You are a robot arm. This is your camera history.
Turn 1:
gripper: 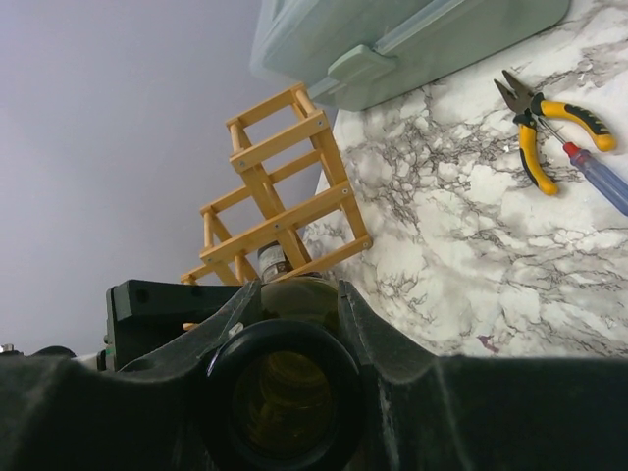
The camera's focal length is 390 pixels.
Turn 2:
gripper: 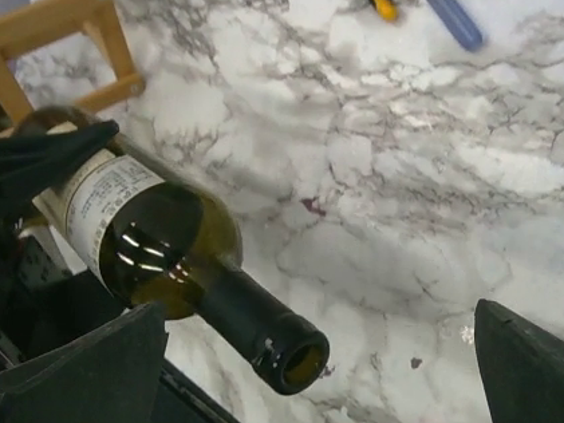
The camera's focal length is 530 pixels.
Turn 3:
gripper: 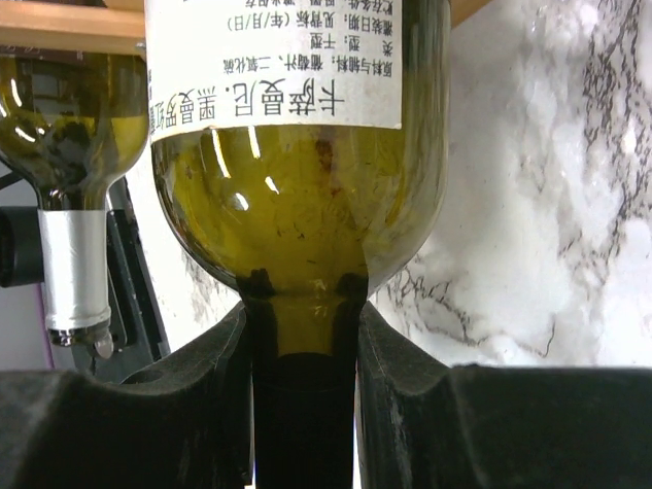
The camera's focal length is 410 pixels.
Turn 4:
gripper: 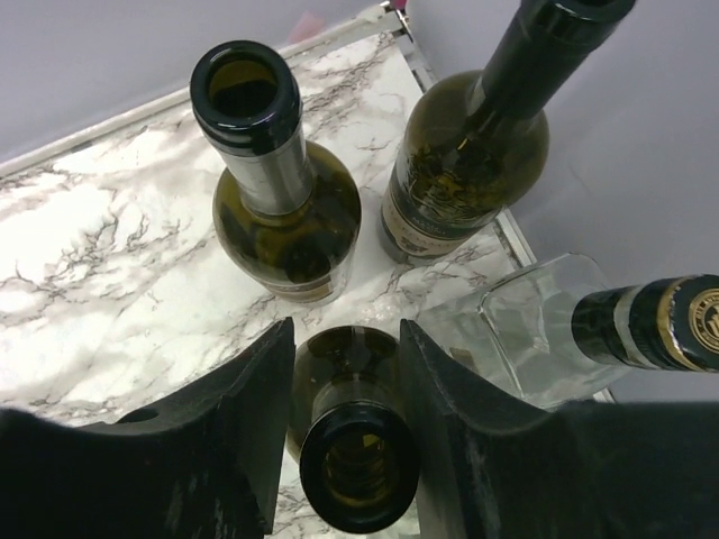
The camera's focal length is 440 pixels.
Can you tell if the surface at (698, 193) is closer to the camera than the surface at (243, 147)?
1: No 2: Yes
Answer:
1
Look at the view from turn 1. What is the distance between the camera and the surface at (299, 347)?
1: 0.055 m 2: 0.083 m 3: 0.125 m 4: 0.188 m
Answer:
2
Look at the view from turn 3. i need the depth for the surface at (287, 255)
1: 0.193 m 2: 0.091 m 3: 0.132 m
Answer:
2
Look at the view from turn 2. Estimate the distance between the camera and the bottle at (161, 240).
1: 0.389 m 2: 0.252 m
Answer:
2
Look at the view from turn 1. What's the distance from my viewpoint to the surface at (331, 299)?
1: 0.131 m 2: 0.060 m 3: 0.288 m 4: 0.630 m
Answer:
1
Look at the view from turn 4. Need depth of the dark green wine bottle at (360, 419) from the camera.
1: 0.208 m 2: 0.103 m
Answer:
2
